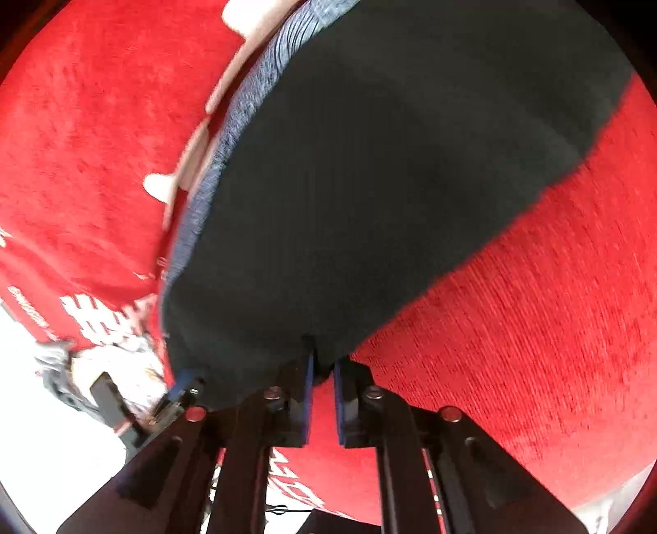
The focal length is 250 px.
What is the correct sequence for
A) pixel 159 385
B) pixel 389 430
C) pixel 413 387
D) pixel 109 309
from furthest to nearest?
pixel 159 385 → pixel 109 309 → pixel 413 387 → pixel 389 430

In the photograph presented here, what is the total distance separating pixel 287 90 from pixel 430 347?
0.492 ft

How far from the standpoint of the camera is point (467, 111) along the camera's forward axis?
0.074m

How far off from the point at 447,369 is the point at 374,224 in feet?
0.235

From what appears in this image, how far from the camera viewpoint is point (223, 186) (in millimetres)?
160

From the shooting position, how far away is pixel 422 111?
0.084m

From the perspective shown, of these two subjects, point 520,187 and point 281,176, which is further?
point 281,176

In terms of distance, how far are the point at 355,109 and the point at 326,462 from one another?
22.3cm

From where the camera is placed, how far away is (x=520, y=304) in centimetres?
7.5

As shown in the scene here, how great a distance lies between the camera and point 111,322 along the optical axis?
1.669ft

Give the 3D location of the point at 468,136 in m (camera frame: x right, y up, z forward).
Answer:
(0.058, 0.056, 0.077)

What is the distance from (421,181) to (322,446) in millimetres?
174

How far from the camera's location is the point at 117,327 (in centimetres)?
53.7

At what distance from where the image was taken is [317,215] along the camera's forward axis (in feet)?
0.396

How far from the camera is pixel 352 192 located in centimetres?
10.8

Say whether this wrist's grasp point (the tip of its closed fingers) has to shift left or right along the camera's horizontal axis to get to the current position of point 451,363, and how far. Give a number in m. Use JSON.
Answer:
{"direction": "right", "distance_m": 0.054}

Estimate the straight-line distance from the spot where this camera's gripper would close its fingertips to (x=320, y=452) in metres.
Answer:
0.096

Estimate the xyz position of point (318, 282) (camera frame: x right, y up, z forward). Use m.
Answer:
(-0.002, -0.002, 0.126)

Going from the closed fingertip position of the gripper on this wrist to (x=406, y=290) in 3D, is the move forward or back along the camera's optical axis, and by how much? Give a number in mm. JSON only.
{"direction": "back", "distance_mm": 25}

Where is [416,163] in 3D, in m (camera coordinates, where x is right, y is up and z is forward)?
(0.038, 0.047, 0.091)

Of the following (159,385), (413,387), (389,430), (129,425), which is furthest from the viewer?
(159,385)

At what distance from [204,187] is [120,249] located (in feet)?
0.694

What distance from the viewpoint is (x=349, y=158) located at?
104mm

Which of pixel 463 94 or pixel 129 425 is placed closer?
pixel 463 94

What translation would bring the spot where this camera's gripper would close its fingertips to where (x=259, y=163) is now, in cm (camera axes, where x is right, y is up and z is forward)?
(-3.8, 10.4, 0.6)

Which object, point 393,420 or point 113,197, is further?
point 113,197

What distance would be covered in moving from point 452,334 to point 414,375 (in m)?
0.028
